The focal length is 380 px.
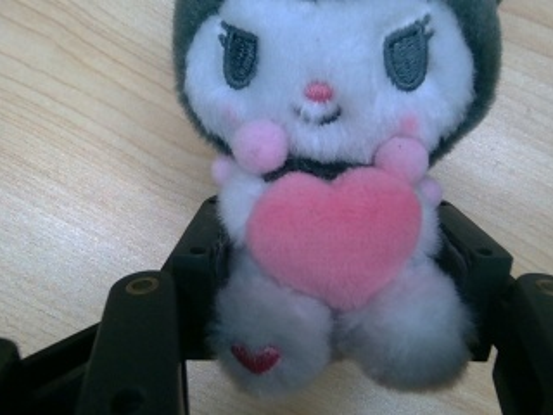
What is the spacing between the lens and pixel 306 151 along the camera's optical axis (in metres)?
0.060

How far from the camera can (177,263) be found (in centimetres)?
7.3

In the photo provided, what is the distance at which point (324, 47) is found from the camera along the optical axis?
56 mm

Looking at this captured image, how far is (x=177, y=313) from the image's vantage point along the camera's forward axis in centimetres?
6.3

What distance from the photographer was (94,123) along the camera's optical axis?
0.130m

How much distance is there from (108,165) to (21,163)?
0.029 meters

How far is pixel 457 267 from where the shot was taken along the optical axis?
75 millimetres

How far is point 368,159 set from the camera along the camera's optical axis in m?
0.060

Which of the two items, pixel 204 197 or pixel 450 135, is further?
pixel 204 197

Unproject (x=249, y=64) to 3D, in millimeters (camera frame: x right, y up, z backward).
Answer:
(-4, 23, -60)

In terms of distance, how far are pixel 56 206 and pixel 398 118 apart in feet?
0.391

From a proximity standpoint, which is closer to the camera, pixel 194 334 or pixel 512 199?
pixel 194 334

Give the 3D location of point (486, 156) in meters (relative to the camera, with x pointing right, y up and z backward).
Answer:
(0.073, 0.018, -0.127)

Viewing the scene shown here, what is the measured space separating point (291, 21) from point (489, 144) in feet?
0.332

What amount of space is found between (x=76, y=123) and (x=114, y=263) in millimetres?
49

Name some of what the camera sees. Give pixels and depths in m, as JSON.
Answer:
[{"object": "plush toy", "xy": [325, 199], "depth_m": 0.056}]

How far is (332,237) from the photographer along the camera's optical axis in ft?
0.183
